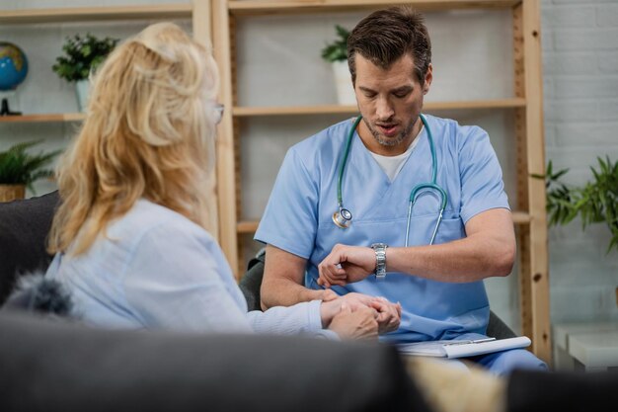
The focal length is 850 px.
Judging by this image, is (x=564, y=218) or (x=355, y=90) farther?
(x=564, y=218)

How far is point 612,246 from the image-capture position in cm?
331

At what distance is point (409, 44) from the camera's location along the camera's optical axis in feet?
6.46

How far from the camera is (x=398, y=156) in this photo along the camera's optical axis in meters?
2.03

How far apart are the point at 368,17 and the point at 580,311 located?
1.93 m

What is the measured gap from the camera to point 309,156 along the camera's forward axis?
202 cm

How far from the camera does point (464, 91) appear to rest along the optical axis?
342 cm

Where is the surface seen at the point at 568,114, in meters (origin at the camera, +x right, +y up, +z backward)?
(1.04, 0.37, -3.39)

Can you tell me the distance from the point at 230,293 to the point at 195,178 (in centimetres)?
16

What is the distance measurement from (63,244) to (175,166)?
7.3 inches

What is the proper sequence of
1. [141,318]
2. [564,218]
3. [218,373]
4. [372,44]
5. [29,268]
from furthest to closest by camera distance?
[564,218] > [372,44] > [29,268] > [141,318] > [218,373]

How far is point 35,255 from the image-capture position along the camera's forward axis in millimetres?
1345

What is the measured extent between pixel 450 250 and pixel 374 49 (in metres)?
0.50

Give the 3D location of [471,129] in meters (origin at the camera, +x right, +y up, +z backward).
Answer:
(0.39, 0.18, -2.05)

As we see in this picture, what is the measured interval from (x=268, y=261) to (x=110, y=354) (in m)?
1.32

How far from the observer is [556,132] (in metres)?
3.39

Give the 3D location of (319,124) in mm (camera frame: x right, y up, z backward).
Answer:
(42, 326, -3420)

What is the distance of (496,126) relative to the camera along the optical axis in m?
3.42

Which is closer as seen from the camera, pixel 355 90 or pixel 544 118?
pixel 355 90

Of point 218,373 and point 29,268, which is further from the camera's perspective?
point 29,268

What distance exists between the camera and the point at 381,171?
2.00 m

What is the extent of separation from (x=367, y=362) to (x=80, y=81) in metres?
2.84

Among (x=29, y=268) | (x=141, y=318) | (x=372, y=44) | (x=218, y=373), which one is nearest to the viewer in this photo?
(x=218, y=373)
